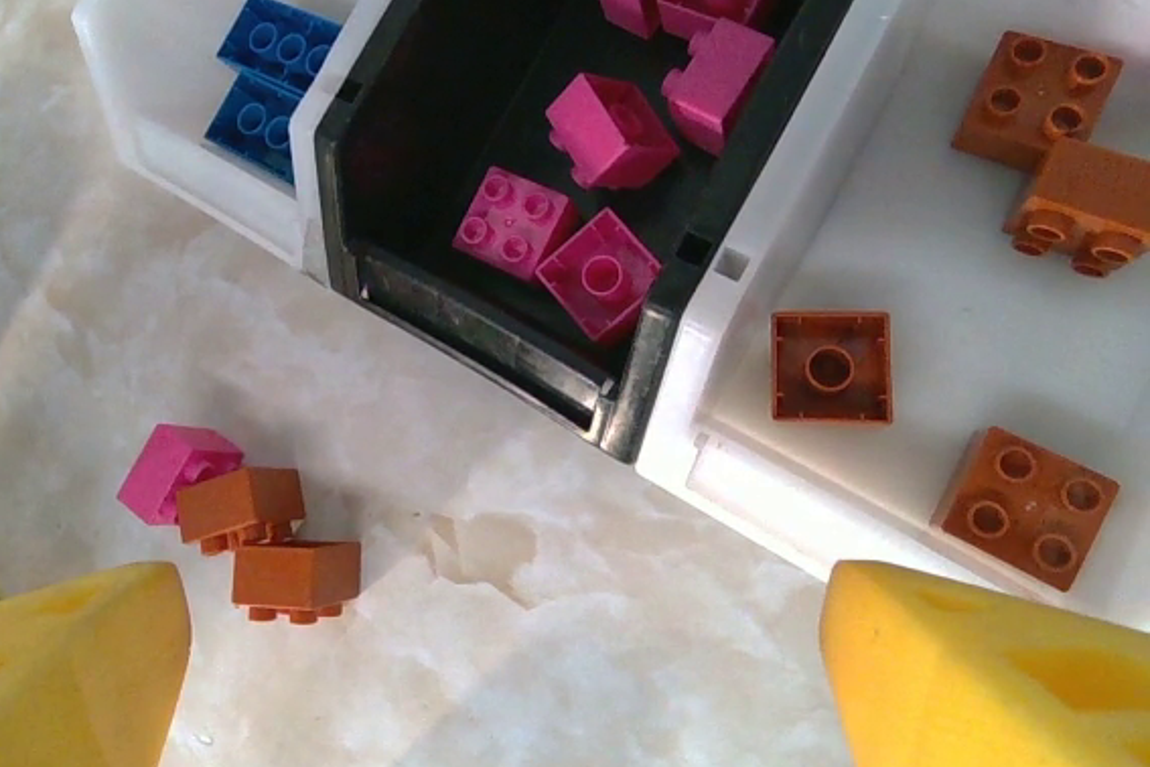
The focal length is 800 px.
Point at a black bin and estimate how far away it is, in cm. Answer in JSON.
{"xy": [483, 341], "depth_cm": 25.0}
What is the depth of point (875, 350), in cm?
22.6
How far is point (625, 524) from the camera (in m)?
0.260
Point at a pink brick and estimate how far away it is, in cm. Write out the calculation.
Location: (179, 471)
Edges: (131, 512), (213, 431)
Size in the image = √((213 - 131)² + (512 - 431)²) = 115 px
Real size ≈ 4.0 cm
Distance = focal length · real size / size in the image = 800 · 4.0 / 115 = 27.8 cm
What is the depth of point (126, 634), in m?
0.080
